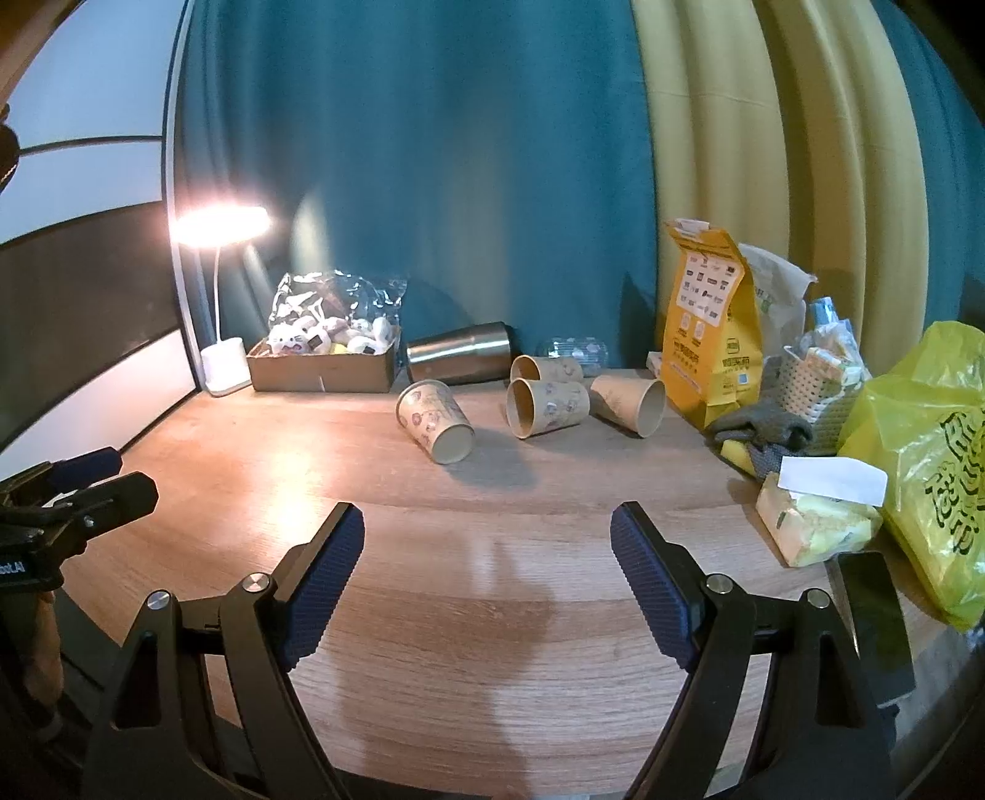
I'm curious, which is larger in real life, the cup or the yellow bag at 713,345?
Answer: yellow bag
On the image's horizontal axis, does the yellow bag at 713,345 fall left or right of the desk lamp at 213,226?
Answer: right
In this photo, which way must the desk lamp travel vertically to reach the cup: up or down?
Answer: down
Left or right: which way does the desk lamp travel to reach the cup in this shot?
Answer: right
